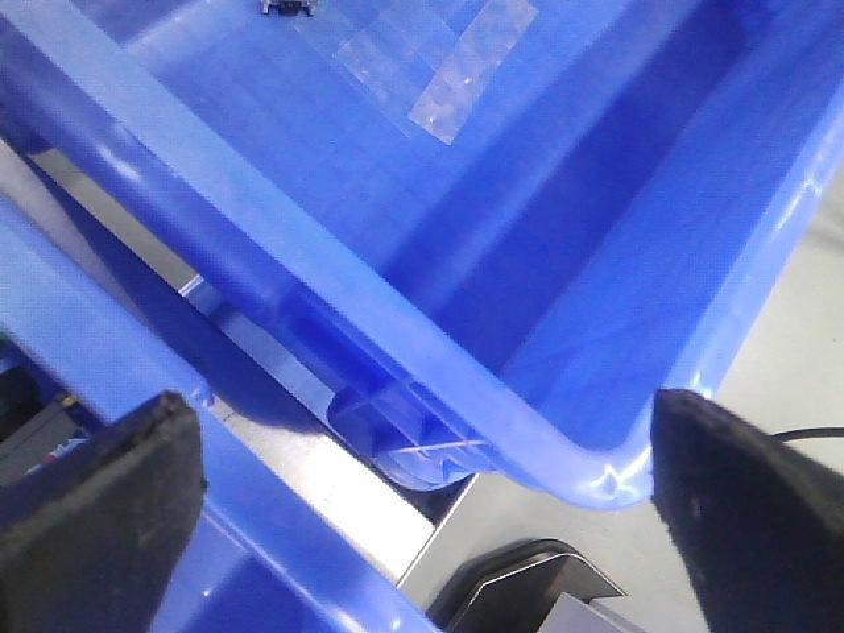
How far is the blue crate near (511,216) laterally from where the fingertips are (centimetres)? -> 5.5 to the right
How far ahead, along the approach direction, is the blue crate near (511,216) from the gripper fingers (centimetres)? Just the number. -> 27.1
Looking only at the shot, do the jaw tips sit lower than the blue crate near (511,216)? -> yes
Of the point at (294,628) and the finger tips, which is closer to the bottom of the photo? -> the point at (294,628)
